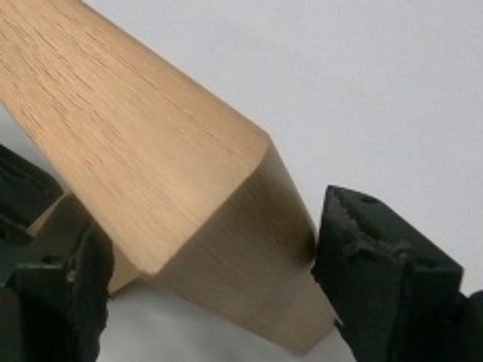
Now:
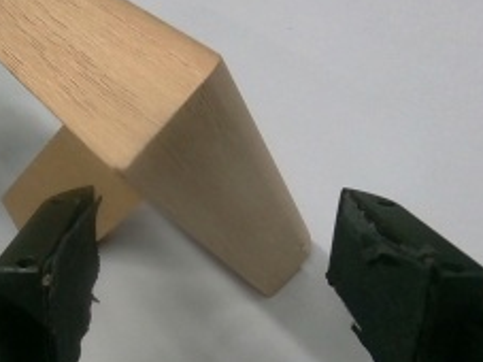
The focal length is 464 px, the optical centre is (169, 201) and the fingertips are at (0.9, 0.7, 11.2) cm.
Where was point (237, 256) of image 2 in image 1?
[270, 327]
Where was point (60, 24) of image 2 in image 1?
[84, 84]
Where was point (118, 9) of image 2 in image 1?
[150, 72]
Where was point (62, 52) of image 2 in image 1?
[86, 118]
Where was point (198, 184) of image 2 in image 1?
[235, 273]
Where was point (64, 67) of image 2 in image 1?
[88, 137]
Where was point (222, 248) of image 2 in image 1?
[254, 324]
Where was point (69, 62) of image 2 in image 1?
[93, 132]
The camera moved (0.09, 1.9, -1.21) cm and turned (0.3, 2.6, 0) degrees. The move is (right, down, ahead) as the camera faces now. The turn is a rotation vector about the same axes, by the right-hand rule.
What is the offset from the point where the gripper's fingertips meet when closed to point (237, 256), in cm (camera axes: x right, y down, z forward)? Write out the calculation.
In image 1: (270, 327)
Lens distortion: small
Corrected for the turn = (270, 327) rotated by (-0.3, -2.6, 0) degrees = (248, 328)
Disparity in y = 328 - 256 = 72 px
Pixels from centre = 328 - 201 = 127 px
Depth = (focal length * move down - pixels from centre * move ahead) / disparity = (464 * 1.9 - 127 * (-1.21)) / 72 = (881.6 - (-153.67)) / 72 = 1035.27 / 72 = 14.4 cm
Right of the camera = (x - centre x) * depth / focal length = (237 - 169) * 14.4 / 464 = 2.1 cm
Down from the camera = (y - centre y) * depth / focal length = (256 - 201) * 14.4 / 464 = 1.7 cm
From the fingertips = (right, down, depth) - fingertips = (2.1, 1.7, 14.4) - (0.9, 0.7, 11.2) = (1.2, 1.0, 3.2) cm
Would the fingertips close on that exact spot? no
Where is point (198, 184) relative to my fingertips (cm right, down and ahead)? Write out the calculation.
In image 1: (235, 273)
Lens distortion: small
Corrected for the turn = (235, 273) rotated by (-0.3, -2.6, 0) degrees = (214, 275)
Disparity in y = 275 - 184 = 91 px
Pixels from centre = 275 - 201 = 74 px
Depth = (focal length * move down - pixels from centre * move ahead) / disparity = (464 * 1.9 - 74 * (-1.21)) / 91 = (881.6 - (-89.54)) / 91 = 971.14 / 91 = 10.7 cm
Right of the camera = (x - centre x) * depth / focal length = (198 - 169) * 10.7 / 464 = 0.7 cm
Down from the camera = (y - centre y) * depth / focal length = (184 - 201) * 10.7 / 464 = -0.4 cm
From the fingertips = (right, down, depth) - fingertips = (0.7, -0.4, 10.7) - (0.9, 0.7, 11.2) = (-0.2, -1.1, -0.5) cm
Would the fingertips close on that exact spot? maybe
